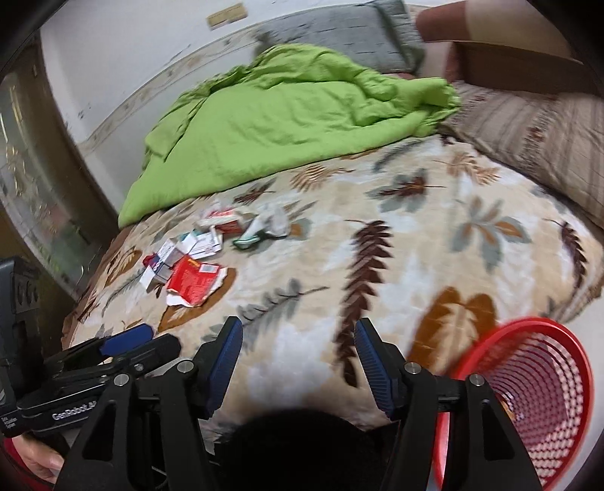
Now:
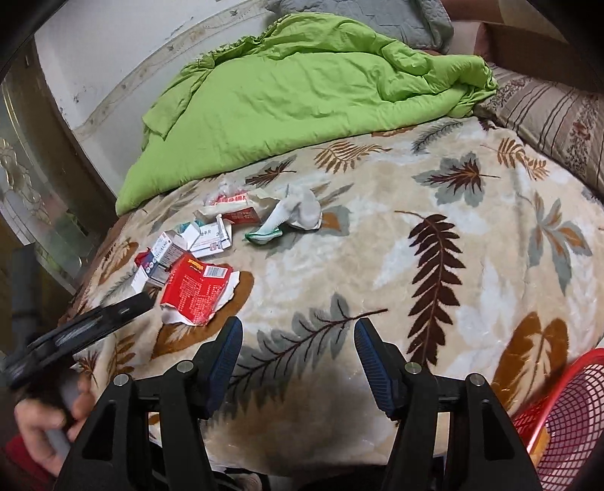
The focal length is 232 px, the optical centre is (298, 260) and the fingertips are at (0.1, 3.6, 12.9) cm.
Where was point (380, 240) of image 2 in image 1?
[329, 241]
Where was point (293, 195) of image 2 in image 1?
[266, 210]
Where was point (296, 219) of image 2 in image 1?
[269, 228]
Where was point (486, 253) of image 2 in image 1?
[412, 246]
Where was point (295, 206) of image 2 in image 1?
[268, 218]
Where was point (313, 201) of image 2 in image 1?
[282, 214]
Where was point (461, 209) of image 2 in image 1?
[399, 215]
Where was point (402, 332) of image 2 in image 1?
[337, 301]
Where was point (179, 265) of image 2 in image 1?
[180, 264]
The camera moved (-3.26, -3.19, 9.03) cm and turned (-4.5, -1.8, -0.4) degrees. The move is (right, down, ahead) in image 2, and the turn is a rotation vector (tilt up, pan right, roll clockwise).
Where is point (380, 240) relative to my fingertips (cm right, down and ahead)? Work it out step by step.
Same point in image 1: (329, 241)
Lens distortion: too large to triangulate
Depth by eye ~ 24.3 cm
Right of the camera ~ 9.0 cm
Down from the camera ~ -2.3 cm
From the fingertips = (right, down, depth) - fingertips = (9.0, -2.3, 24.3) - (0.1, 3.6, 12.9) = (8.9, -5.9, 11.4) cm
Between the fingers? no
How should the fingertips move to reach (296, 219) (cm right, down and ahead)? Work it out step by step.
Same point in image 1: (269, 228)
Lens distortion: small
Corrected for the turn = (269, 228) rotated by (4.5, 1.8, 0.4) degrees = (276, 209)
Parallax in x = 276 - 296 = -20 px
Pixels from centre = 276 - 298 = -22 px
Depth = (focal length * move right - pixels from centre * move ahead) / parallax = (232 * (-3.26) - (-22) * 9.03) / (-20) = (-756.32 - (-198.66)) / (-20) = -557.66 / (-20) = 27.9 cm
Right of the camera = (x - centre x) * depth / focal length = (296 - 298) * 27.9 / 232 = -0.2 cm
Down from the camera = (y - centre y) * depth / focal length = (219 - 260) * 27.9 / 232 = -4.9 cm
From the fingertips = (right, down, depth) - fingertips = (-0.2, -4.9, 27.9) - (0.1, 3.6, 12.9) = (-0.3, -8.5, 15.0) cm
Between the fingers? no
